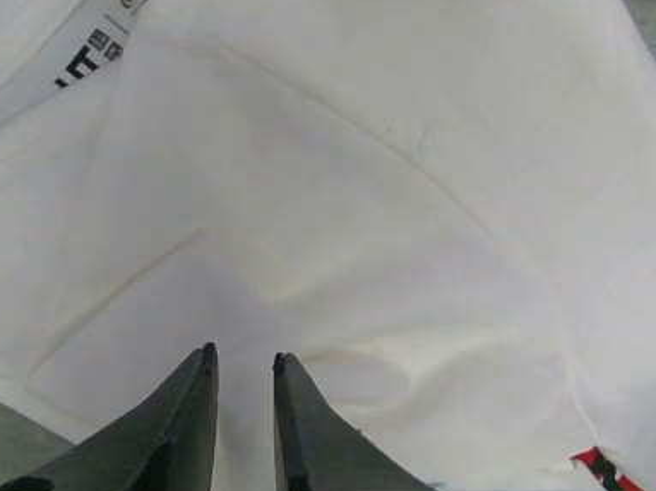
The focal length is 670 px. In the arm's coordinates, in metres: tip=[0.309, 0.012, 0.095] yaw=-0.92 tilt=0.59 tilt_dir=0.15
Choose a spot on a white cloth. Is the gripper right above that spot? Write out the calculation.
White cloth: pixel (386, 146)
Going straight down, the gripper lands at: (178, 250)
Offset right in the picture ~ 0.073 m
Offset up in the picture ~ 0.032 m
Picture right, in the arm's axes = (cos(yaw), sin(yaw)) = (cos(-0.92), sin(-0.92)) = (0.606, -0.796)
Picture up, in the arm's axes = (-sin(yaw), cos(yaw)) = (0.796, 0.606)
Move = offset right * picture right + offset up * picture up = 0.073 * (0.606, -0.796) + 0.032 * (0.796, 0.606) = (0.070, -0.039) m
Goal = tip + move = (0.309, 0.012) + (0.070, -0.039) = (0.379, -0.027) m
Distance to move = sqrt(0.070**2 + (-0.039)**2) = 0.080 m
Lined up (within 0.02 m)? 0.080 >= 0.02, so no
